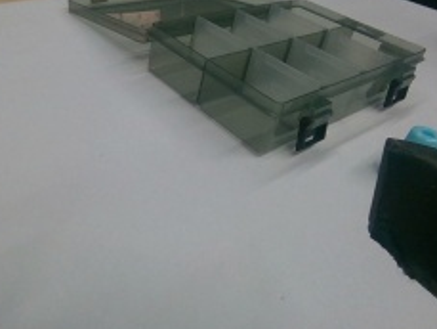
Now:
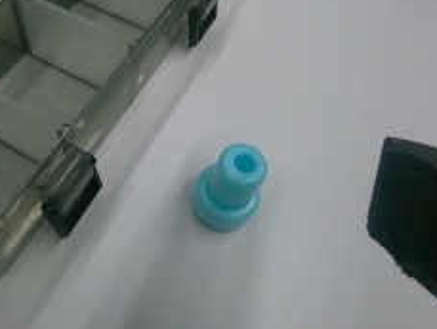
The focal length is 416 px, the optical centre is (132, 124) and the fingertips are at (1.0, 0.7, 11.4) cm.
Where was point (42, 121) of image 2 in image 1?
[312, 80]
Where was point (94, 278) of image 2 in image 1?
[311, 178]
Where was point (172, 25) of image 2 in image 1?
[380, 83]
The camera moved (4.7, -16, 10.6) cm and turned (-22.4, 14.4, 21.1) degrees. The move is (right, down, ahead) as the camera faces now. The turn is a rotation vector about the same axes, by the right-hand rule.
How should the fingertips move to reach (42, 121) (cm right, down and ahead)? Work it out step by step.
Match in image 1: (312, 80)
Lens distortion: small
Corrected for the turn = (312, 80) rotated by (22.4, -14.4, -21.1) degrees = (156, -140)
Parallax in y = -140 - 121 = -261 px
Pixels from centre = -140 - 124 = -264 px
Depth = (focal length * move down - pixels from centre * move ahead) / parallax = (416 * (-16) - (-264) * 10.6) / (-261) = (-6656 - (-2798.4)) / (-261) = -3857.6 / (-261) = 14.8 cm
Right of the camera = (x - centre x) * depth / focal length = (42 - 132) * 14.8 / 416 = -3.2 cm
Down from the camera = (y - centre y) * depth / focal length = (121 - 124) * 14.8 / 416 = -0.1 cm
Offset = (right, down, depth) - fingertips = (-3.2, -0.1, 14.8) - (1.0, 0.7, 11.4) = (-4.2, -0.8, 3.4) cm
If I closed now, would that point be between the fingertips? no
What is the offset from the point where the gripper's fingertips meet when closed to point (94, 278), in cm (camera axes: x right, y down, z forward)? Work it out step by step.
Match in image 1: (311, 178)
Lens distortion: small
Corrected for the turn = (311, 178) rotated by (22.4, -14.4, -21.1) degrees = (181, -32)
Parallax in y = -32 - 278 = -310 px
Pixels from centre = -32 - 124 = -156 px
Depth = (focal length * move down - pixels from centre * move ahead) / parallax = (416 * (-16) - (-156) * 10.6) / (-310) = (-6656 - (-1653.6)) / (-310) = -5002.4 / (-310) = 16.1 cm
Right of the camera = (x - centre x) * depth / focal length = (94 - 132) * 16.1 / 416 = -1.5 cm
Down from the camera = (y - centre y) * depth / focal length = (278 - 124) * 16.1 / 416 = 6.0 cm
Offset = (right, down, depth) - fingertips = (-1.5, 6.0, 16.1) - (1.0, 0.7, 11.4) = (-2.5, 5.3, 4.7) cm
If I closed now, would that point be between the fingertips? no
